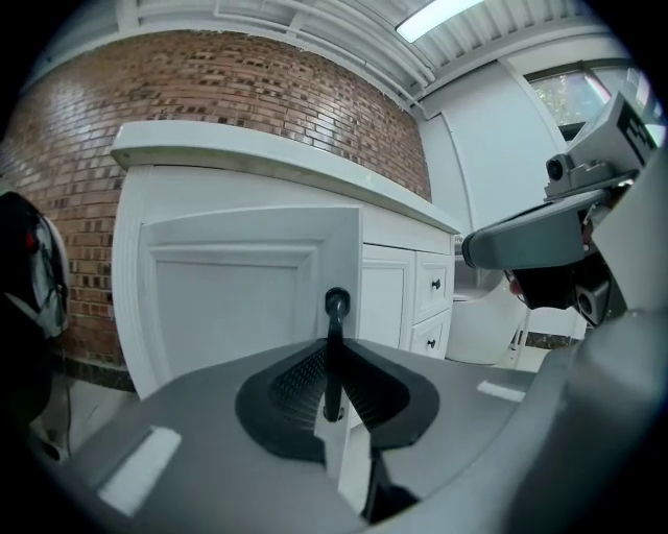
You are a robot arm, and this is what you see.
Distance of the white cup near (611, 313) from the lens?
can't see any white cup
Please give distance of the point at (276, 233) from the point at (272, 165).
14.2 cm
Compute the depth of the door panel near (234, 304) in camera coordinates.
13.7 cm
Would you say the point at (413, 297) sits under 22 cm away from the camera? Write 1 for yes and 0 for no.
0
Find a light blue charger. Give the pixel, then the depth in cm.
light blue charger not found
